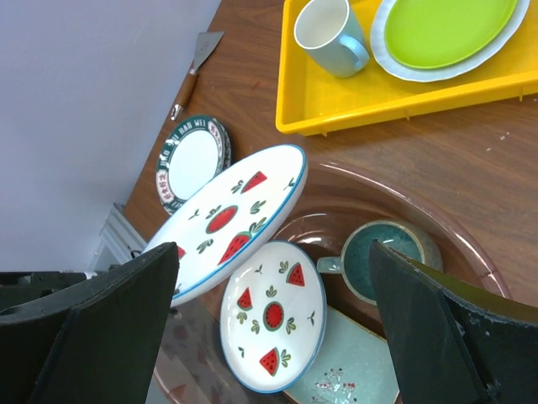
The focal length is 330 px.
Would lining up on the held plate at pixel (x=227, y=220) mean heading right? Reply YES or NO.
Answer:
NO.
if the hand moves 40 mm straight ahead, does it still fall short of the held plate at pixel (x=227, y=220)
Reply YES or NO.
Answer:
YES.
